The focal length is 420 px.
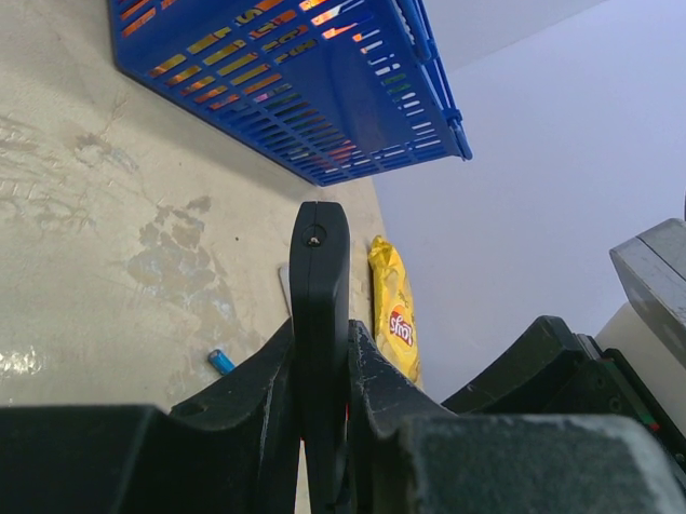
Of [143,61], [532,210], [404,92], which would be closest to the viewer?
[143,61]

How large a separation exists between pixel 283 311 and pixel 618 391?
31.1cm

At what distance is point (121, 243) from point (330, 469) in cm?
21.4

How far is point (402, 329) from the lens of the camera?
0.69 metres

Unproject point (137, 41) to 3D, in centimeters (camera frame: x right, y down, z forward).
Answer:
(-14.2, -14.9, 29.1)

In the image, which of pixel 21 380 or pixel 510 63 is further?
pixel 510 63

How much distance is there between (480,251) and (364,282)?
0.29m

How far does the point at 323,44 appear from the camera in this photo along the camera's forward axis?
0.31 metres

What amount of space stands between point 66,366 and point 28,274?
50mm

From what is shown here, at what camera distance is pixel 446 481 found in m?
0.03

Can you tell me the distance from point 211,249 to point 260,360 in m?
0.26

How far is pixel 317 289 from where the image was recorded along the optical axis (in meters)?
0.09

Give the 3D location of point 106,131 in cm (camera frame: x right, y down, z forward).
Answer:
(-15.9, -8.5, 28.4)

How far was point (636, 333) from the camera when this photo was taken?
159mm

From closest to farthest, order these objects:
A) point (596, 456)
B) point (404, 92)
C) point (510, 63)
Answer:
1. point (596, 456)
2. point (404, 92)
3. point (510, 63)

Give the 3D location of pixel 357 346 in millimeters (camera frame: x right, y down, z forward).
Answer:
(4, 24, 114)

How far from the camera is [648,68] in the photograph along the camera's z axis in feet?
2.42

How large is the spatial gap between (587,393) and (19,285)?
0.26m

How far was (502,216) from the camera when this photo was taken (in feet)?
2.65

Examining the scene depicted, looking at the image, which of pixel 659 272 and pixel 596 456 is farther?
pixel 659 272

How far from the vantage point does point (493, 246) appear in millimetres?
808

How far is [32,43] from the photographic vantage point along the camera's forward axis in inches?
9.94

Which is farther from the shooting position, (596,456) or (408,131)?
(408,131)
